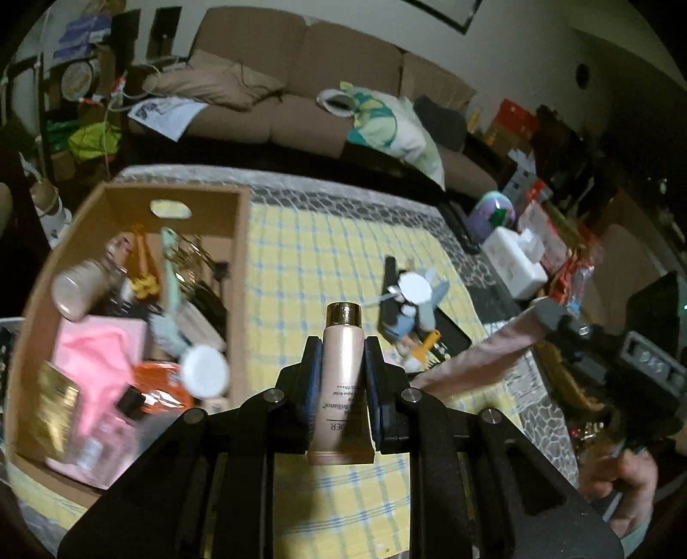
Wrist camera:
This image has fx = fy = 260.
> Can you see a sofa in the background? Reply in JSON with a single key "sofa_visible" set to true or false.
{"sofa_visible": true}
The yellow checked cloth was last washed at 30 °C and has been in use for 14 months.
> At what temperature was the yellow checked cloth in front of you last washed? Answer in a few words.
At 30 °C.
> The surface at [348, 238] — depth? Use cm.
Approximately 46.6 cm.
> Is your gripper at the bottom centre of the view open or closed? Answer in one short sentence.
My gripper is closed on an object.
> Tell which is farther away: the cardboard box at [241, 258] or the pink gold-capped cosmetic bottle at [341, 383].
The cardboard box.
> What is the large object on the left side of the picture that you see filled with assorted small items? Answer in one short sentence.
It is an open cardboard box.
